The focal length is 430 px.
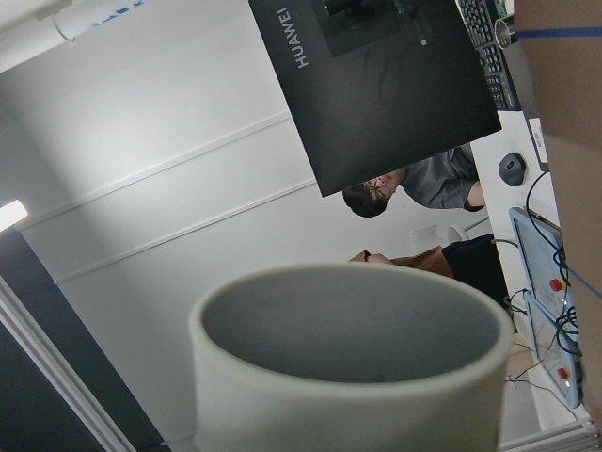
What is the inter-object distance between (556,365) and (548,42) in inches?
40.93

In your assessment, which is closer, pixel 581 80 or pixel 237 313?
pixel 237 313

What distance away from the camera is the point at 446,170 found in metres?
1.632

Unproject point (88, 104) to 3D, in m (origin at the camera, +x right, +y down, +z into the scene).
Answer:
(-1.226, -0.687, 2.498)

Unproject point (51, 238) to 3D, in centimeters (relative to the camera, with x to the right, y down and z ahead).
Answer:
(-160.9, 9.1, 278.6)

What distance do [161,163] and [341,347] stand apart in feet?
8.687

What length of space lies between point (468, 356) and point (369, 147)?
2.023ft

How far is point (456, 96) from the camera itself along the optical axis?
2.327ft

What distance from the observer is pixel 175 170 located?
8.662 feet

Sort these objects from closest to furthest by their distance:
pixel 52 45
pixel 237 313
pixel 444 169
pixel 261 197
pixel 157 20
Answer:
pixel 237 313 → pixel 444 169 → pixel 52 45 → pixel 157 20 → pixel 261 197

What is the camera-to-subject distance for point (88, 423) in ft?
2.623

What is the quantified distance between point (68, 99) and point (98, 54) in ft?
1.049

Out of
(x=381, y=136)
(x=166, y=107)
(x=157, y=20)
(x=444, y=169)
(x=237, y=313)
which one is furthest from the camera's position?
(x=166, y=107)

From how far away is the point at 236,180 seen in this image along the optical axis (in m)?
2.666

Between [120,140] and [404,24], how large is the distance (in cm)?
224.1

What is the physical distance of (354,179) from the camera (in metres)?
0.726

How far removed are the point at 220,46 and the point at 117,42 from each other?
0.568 metres

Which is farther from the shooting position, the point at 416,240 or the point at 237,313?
the point at 416,240

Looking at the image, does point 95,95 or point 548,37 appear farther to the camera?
point 95,95

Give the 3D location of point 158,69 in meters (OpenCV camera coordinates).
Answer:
(-0.805, -0.870, 2.435)

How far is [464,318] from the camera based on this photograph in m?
0.135

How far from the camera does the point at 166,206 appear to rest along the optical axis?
2.721 meters

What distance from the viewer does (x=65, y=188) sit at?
2667 millimetres
